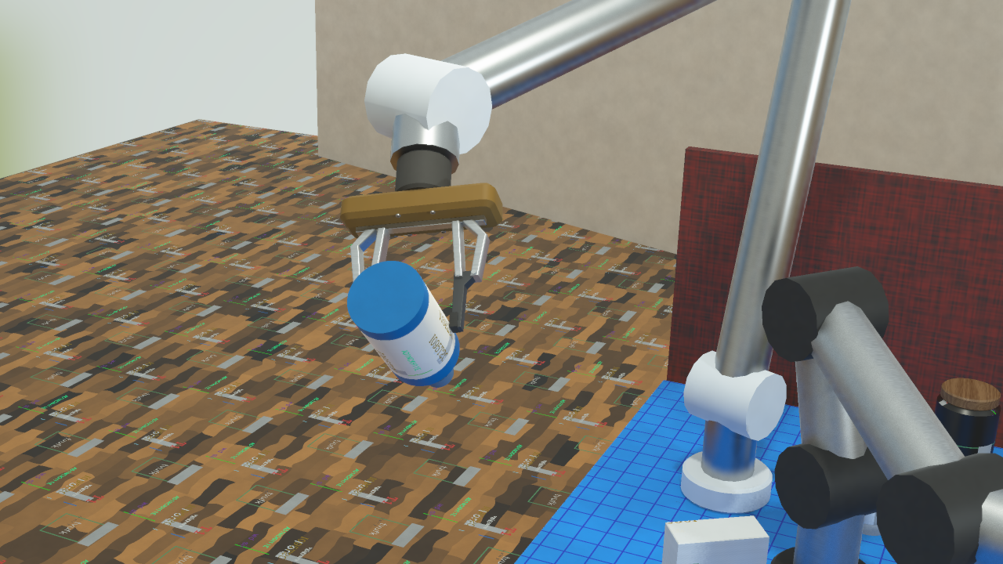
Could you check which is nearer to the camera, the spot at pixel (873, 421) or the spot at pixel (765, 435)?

the spot at pixel (873, 421)

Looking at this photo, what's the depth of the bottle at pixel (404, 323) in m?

1.05 meters

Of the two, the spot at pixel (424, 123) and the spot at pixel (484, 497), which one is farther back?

the spot at pixel (484, 497)

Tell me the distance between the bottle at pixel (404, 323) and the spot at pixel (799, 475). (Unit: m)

0.52 meters

